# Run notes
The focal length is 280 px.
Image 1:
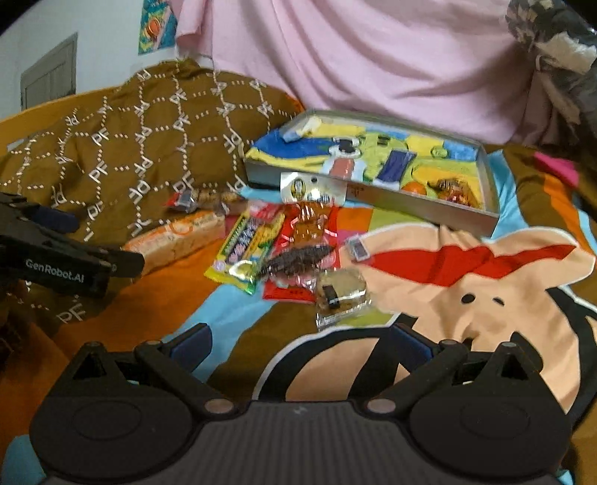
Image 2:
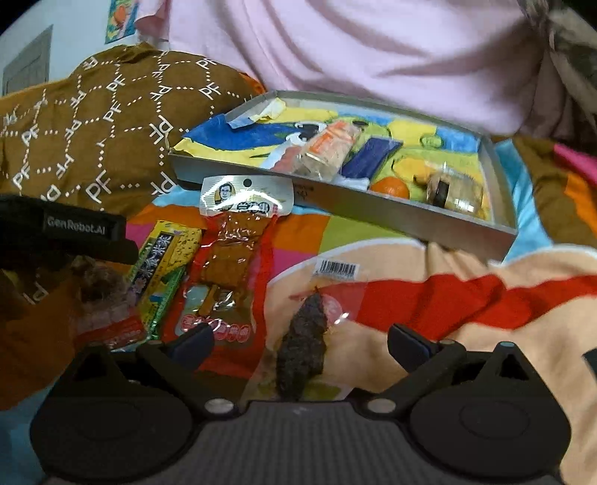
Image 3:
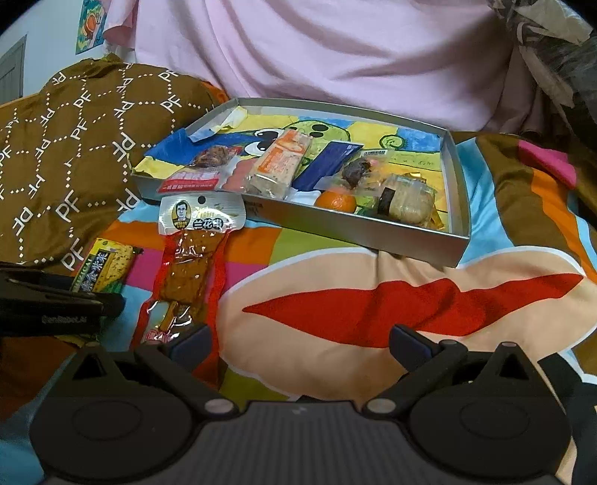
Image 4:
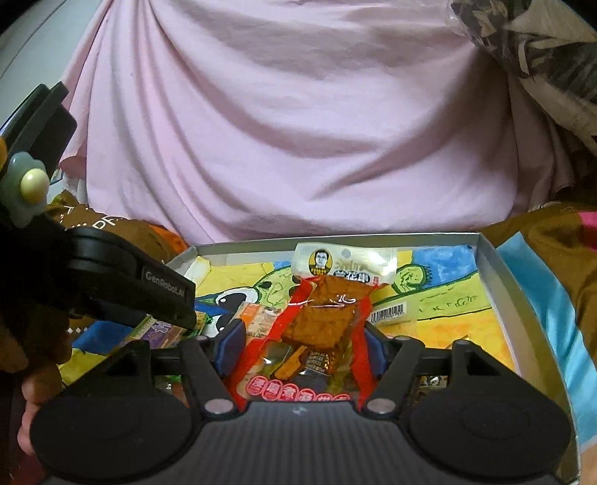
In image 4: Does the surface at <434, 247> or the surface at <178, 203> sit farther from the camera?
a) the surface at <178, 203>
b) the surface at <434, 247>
a
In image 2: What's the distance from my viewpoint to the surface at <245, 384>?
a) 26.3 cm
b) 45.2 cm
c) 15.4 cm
c
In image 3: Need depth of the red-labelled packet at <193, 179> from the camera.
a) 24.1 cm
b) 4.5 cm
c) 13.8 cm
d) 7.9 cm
a
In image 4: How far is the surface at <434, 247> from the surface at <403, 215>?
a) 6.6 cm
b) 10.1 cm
a
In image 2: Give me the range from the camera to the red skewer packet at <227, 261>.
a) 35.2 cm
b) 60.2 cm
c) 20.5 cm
c
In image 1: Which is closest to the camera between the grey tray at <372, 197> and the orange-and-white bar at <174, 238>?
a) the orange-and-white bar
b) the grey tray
a
